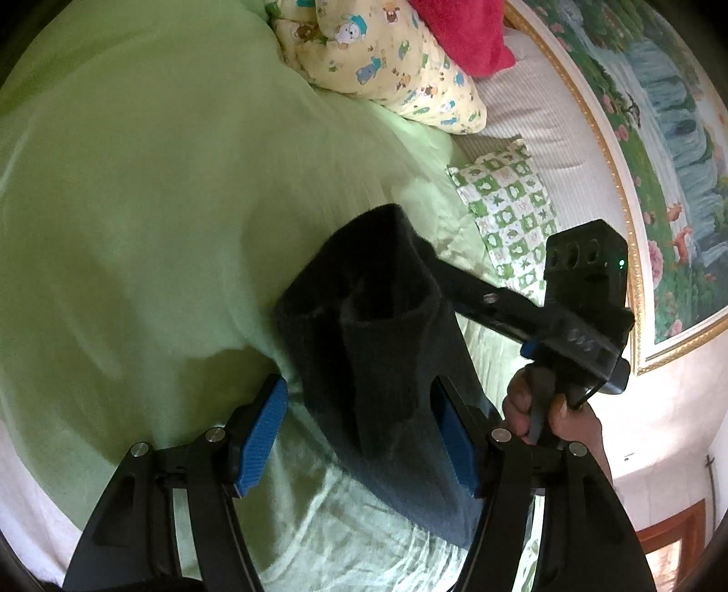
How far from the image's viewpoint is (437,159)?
446mm

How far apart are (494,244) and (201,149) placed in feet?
1.778

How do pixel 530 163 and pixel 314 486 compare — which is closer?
pixel 314 486

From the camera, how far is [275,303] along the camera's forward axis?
116mm

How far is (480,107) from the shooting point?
0.424 meters

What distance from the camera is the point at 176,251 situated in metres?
0.084

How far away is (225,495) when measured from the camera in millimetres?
53

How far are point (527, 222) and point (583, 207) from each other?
178 millimetres

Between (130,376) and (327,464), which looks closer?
(130,376)

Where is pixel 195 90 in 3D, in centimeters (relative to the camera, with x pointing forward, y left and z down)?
(9.2, 8.3, -10.9)

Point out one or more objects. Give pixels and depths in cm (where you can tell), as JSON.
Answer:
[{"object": "green checked pillow", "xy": [509, 205], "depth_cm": 47.3}, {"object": "dark pants", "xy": [377, 345]}, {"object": "yellow cartoon-print pillow", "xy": [387, 59]}, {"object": "red cushion", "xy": [460, 32]}, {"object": "light green bedcover", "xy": [159, 205], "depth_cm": 8.0}, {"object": "framed mural", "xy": [659, 159]}]

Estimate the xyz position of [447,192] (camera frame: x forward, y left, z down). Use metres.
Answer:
(0.433, -0.153, -0.190)

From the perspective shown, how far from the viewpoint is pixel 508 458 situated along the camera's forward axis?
61 mm

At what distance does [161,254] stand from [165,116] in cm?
6.8

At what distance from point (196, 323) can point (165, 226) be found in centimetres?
3.8

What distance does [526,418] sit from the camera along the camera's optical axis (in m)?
0.167

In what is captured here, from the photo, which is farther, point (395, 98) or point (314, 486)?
point (395, 98)

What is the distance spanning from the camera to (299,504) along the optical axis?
9.5 centimetres
